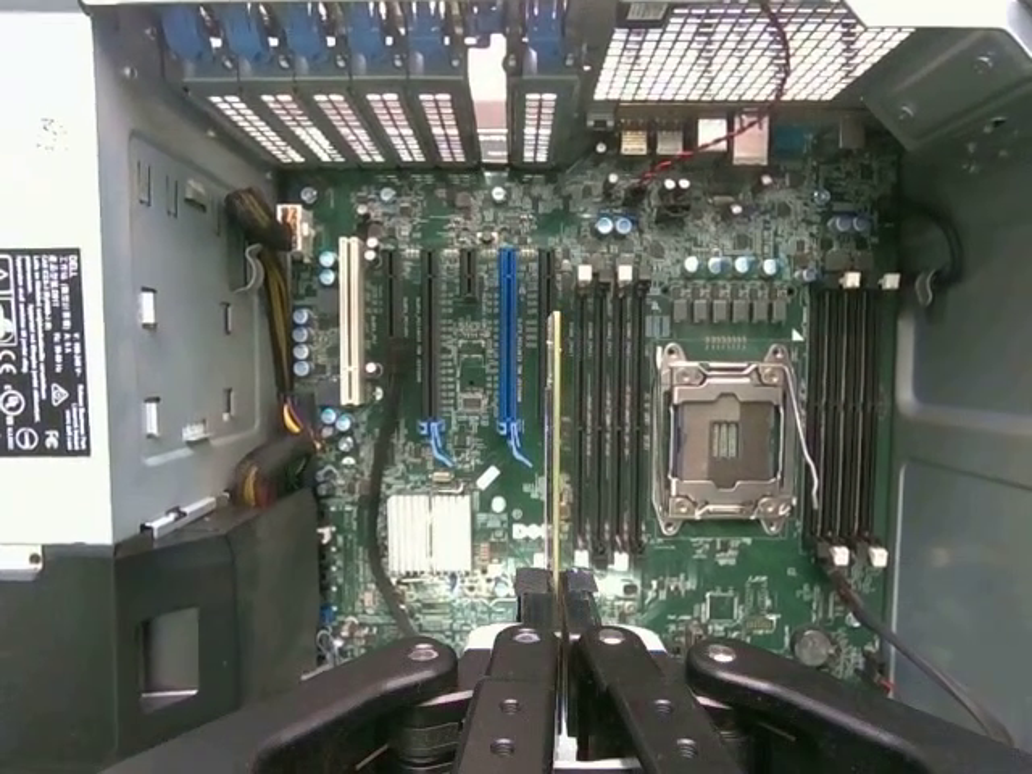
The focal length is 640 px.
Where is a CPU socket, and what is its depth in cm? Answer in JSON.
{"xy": [721, 420], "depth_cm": 33.7}
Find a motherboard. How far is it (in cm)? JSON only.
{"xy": [642, 366], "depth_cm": 33.8}
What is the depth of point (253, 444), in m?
0.31
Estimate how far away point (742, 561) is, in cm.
34.5
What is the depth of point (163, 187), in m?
0.23
